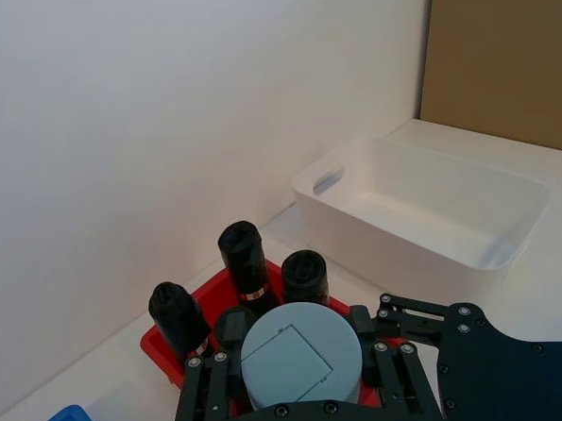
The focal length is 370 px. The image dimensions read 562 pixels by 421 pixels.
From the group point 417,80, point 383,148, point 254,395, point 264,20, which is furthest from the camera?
point 417,80

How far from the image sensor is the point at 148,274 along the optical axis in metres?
0.505

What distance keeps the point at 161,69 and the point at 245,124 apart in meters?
0.147

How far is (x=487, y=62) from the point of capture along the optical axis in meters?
0.716

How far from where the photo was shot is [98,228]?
0.429 m

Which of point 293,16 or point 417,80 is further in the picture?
point 417,80

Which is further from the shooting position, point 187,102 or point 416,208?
point 416,208

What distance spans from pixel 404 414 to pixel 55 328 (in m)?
0.441

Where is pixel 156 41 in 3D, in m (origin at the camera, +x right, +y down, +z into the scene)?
(-0.135, -0.184, 0.398)

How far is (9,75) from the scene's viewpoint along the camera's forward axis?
320mm

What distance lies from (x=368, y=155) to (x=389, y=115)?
0.756 feet

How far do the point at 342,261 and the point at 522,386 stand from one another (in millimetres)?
373

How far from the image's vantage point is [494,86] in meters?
0.728

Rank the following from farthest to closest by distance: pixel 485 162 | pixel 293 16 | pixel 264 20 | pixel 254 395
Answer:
pixel 485 162, pixel 293 16, pixel 264 20, pixel 254 395

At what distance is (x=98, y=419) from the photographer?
41.3 centimetres

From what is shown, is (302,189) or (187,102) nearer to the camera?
(187,102)

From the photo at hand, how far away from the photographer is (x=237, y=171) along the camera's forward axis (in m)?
0.552

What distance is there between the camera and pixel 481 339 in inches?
6.96

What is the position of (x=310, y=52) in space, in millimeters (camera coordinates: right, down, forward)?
(45, -244, 567)

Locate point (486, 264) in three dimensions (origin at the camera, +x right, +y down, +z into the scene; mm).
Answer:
(284, 75, 510)

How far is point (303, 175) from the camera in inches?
21.78

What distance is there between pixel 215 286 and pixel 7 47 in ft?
1.025

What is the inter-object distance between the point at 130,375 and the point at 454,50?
80.9 centimetres
